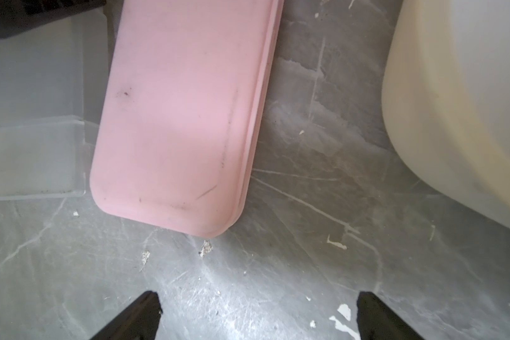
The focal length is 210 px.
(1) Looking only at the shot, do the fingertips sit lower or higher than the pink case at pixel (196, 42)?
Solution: lower
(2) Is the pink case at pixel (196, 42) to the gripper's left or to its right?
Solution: left
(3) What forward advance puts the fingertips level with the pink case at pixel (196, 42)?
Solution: about 76 millimetres
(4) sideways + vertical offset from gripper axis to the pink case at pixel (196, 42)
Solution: 33 millimetres left, 100 millimetres up
